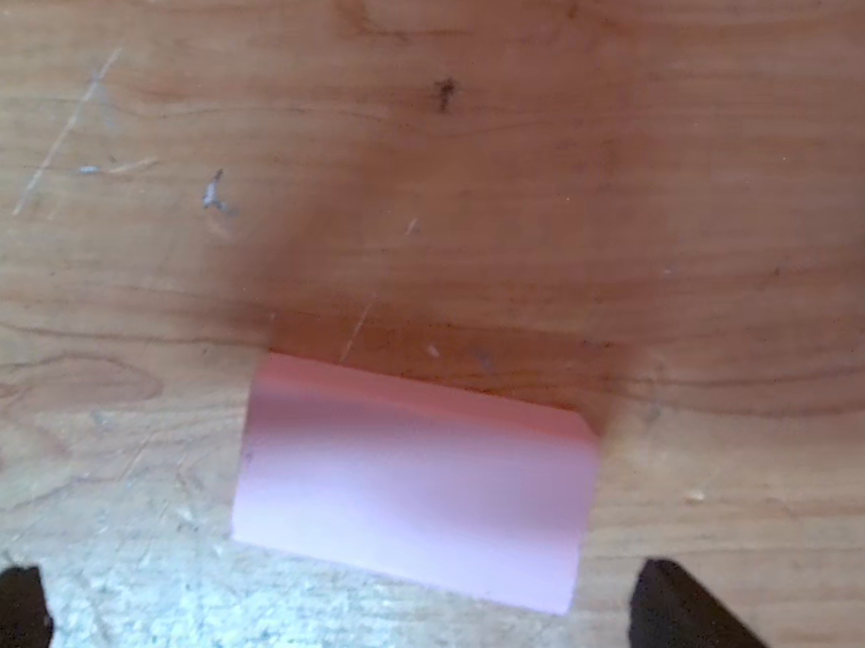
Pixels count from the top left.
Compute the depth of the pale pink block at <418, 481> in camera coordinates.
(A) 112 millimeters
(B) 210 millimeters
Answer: (A) 112 millimeters
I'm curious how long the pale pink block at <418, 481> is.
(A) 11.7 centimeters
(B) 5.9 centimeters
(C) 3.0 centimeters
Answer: (B) 5.9 centimeters
